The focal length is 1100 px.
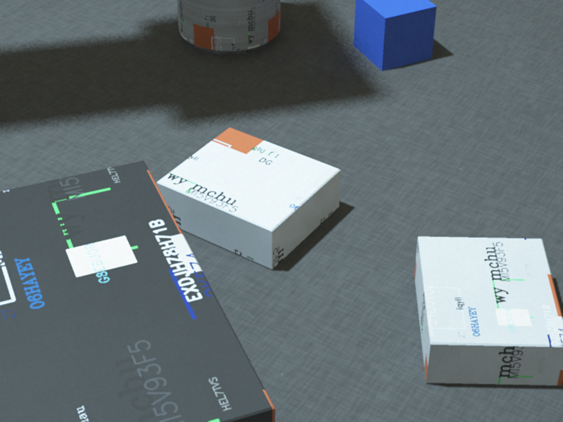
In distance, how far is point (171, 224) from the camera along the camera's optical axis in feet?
1.87

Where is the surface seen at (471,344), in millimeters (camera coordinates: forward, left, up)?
(548, -94, -66)

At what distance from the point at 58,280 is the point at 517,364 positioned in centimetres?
23.2

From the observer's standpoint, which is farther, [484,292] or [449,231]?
[449,231]

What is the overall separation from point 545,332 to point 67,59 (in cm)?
44.1

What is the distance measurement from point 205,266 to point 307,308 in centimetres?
6.8

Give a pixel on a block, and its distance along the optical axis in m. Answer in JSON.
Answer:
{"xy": [394, 31], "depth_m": 0.804}

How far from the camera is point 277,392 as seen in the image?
1.839ft

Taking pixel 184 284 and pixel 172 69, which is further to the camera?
pixel 172 69

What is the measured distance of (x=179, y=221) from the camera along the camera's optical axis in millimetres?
663

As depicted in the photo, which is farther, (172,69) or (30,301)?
(172,69)

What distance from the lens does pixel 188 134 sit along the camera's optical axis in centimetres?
75.0

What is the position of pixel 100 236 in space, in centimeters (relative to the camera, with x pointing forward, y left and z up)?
(56.1, 9.2, -1.3)

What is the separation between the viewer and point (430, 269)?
59.4cm

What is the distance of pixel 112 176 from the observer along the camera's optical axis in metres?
0.60

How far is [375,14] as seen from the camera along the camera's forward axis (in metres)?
0.81

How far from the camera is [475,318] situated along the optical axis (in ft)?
1.84

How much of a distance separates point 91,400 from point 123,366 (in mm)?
23
